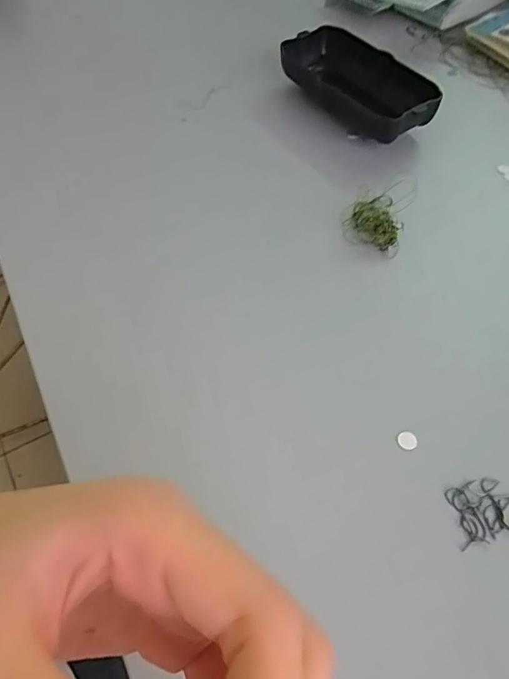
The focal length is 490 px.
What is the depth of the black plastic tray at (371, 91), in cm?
31.6
